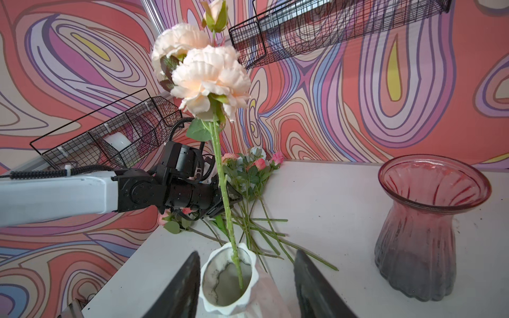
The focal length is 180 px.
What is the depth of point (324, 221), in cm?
46.6
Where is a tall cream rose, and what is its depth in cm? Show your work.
Location: (209, 72)
Endpoints: (173, 82), (250, 84)
Apparent span = sqrt((250 - 173)**2 + (84 - 82)**2) = 77 px
Physical span ~ 7.1 cm
Distance = focal length * physical span / apparent span = 180 * 7.1 / 77 = 16.6 cm
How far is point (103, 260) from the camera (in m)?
0.613
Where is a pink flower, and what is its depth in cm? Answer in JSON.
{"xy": [278, 158], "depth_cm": 69.3}
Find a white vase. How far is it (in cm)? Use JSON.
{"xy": [260, 301], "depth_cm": 18.9}
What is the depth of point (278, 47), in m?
0.560
